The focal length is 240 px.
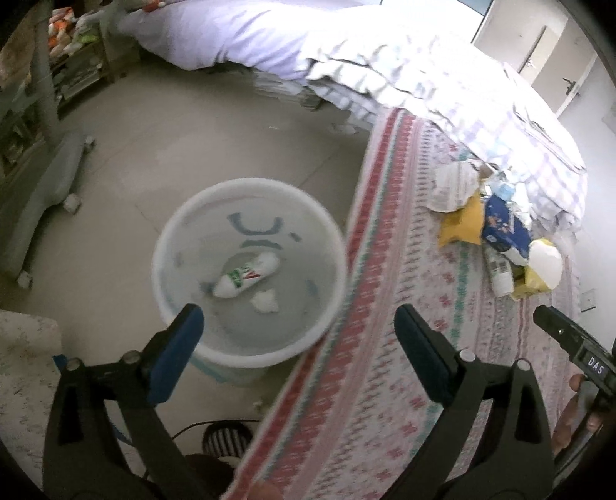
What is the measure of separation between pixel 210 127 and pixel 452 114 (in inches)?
27.38

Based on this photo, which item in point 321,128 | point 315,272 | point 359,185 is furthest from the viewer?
point 321,128

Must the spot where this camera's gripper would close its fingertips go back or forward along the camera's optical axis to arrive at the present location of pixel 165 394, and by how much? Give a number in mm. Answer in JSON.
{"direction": "back", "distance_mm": 71}

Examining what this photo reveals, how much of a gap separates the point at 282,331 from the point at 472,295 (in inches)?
10.70

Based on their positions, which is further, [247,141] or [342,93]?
[247,141]

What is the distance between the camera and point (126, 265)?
1.503ft

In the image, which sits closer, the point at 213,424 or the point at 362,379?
the point at 362,379

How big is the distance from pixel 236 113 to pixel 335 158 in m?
0.388

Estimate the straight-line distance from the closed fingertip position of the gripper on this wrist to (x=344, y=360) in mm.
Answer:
87

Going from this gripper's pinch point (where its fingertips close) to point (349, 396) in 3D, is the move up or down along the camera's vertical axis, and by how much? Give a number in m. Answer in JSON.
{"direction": "down", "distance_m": 0.094}

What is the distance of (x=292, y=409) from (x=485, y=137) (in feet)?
1.526

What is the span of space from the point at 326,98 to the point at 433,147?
0.280m

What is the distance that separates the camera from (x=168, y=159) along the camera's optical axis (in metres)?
0.604

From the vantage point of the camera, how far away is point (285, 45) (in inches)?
16.84

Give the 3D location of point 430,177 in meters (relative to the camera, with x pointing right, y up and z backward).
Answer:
(0.187, 0.092, -0.290)

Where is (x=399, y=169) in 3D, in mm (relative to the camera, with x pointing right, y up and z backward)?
(133, 95, -282)

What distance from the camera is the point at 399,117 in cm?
32.4

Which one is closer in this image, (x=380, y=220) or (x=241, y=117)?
(x=380, y=220)

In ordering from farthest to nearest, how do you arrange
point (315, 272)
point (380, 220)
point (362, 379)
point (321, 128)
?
point (321, 128) > point (315, 272) > point (380, 220) > point (362, 379)

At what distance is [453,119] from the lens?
283 millimetres

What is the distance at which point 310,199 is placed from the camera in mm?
237

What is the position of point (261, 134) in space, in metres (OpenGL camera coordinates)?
(-0.118, 0.344, -0.698)

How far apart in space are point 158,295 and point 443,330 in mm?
281

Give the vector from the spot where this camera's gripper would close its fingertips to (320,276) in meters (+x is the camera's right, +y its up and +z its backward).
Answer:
(0.026, -0.006, -0.140)

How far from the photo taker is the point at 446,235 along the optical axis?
0.236 metres

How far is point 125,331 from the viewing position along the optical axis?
397 mm

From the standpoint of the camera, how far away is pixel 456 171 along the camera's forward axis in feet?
0.819
